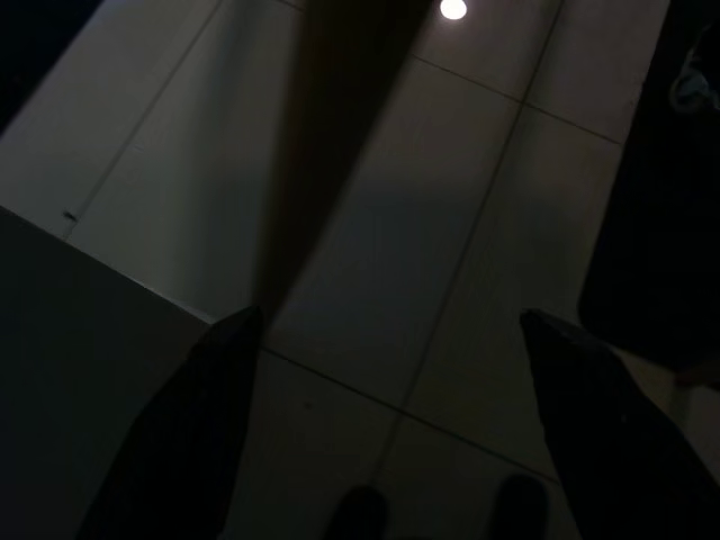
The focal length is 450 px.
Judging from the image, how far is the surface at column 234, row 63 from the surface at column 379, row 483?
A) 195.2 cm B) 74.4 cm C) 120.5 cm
B

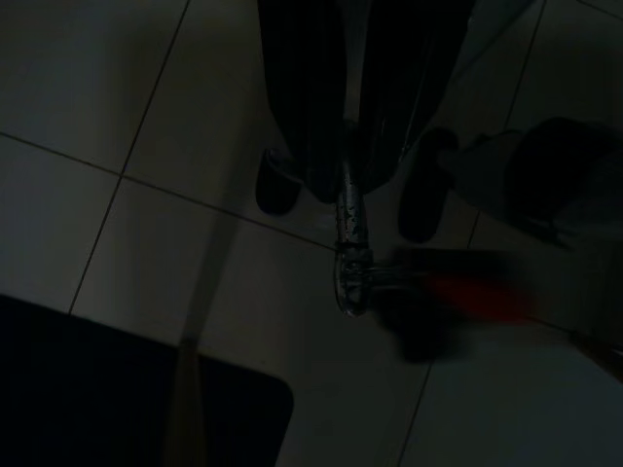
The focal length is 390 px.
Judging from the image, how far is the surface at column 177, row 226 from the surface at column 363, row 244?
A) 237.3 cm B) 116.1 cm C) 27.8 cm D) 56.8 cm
D

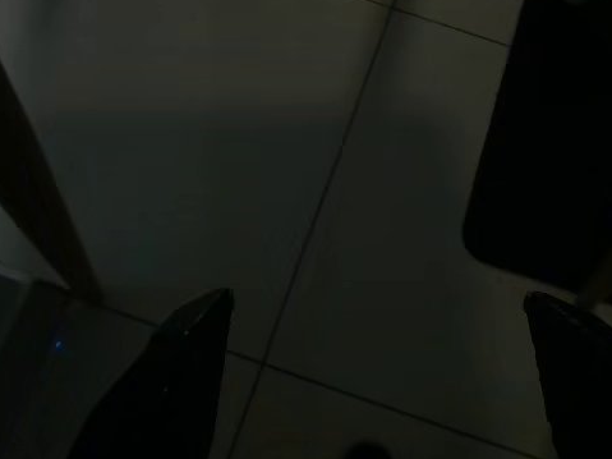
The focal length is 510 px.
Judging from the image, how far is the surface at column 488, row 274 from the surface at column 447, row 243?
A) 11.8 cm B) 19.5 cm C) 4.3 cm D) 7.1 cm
D

